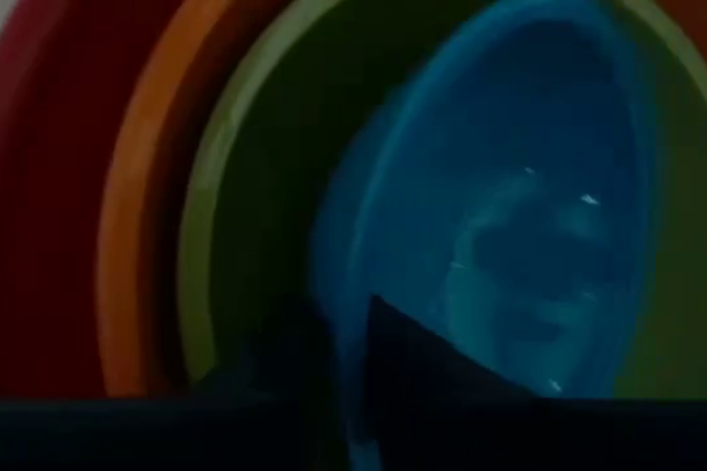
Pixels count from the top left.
Lateral offset, tool tip to the green bowl seen at (208, 262)? Measure in inches. -> Roughly 1.2 inches to the left for the green bowl seen at (208, 262).
In the eye-in-hand camera, how far vertically is the green bowl seen at (208, 262) from the gripper's approach line? Measure in inches. -> Moving 0.8 inches up aligns it.
Camera distance of the green bowl seen at (208, 262)? Measure in inches. -> It's about 3.5 inches away.
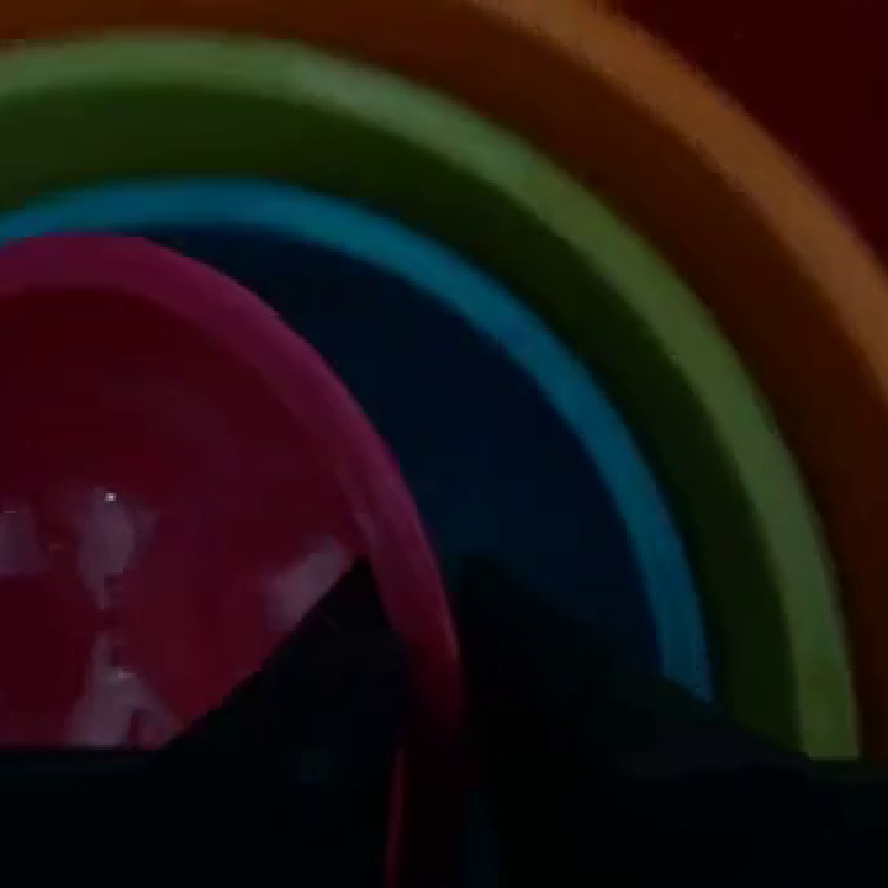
Lateral offset, tool tip to the lime green bowl seen at (711, 494)? Measure in inches. -> Roughly 1.6 inches to the right for the lime green bowl seen at (711, 494).
In the eye-in-hand camera, how far vertically is the lime green bowl seen at (711, 494) from the gripper's approach line? Measure in inches. -> Moving 0.5 inches up aligns it.
Camera distance of the orange bowl seen at (886, 445)? Measure in inches. -> It's about 3.7 inches away.
